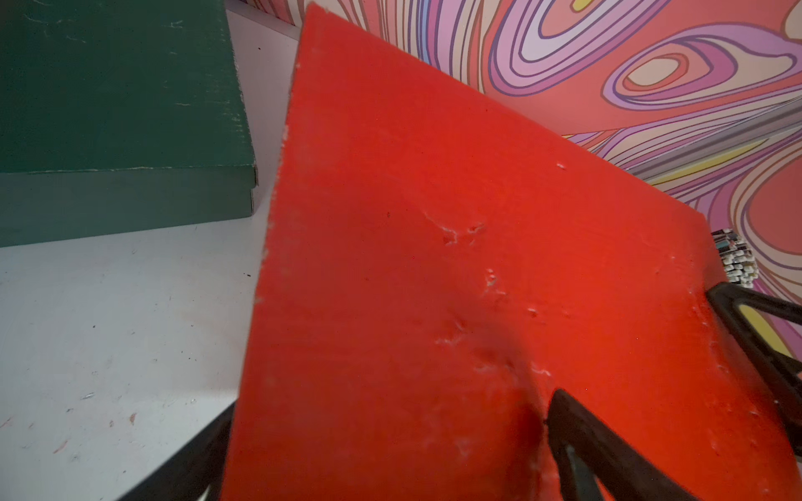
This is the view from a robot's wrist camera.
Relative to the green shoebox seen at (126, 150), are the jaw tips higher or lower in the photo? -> The jaw tips are lower in the photo.
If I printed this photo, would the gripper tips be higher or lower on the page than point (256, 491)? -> The gripper tips are higher in the photo.
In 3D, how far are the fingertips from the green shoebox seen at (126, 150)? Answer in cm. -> I'd put it at 20.5 cm.
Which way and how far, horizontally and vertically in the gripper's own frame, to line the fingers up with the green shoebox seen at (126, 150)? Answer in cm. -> Go 16.3 cm to the left and 6.1 cm up.
